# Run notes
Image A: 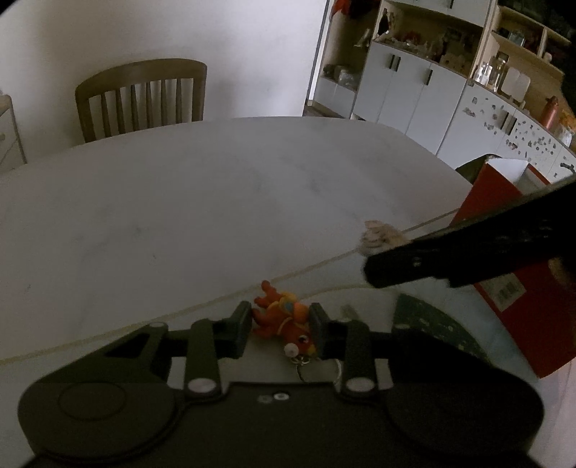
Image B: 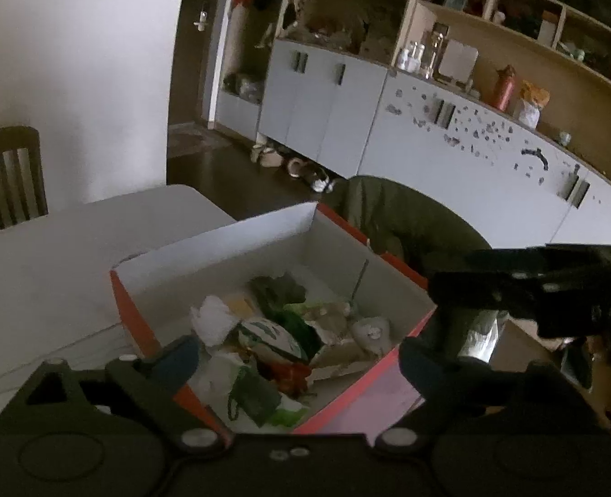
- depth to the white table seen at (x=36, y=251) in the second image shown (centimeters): 39
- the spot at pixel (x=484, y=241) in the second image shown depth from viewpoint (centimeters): 64
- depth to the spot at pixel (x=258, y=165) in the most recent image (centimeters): 252
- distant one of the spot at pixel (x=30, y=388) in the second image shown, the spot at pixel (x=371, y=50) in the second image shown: spot at pixel (x=371, y=50) in the second image shown
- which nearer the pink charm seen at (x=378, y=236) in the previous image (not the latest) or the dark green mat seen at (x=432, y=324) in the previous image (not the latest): pink charm
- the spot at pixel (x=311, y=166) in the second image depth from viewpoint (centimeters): 240
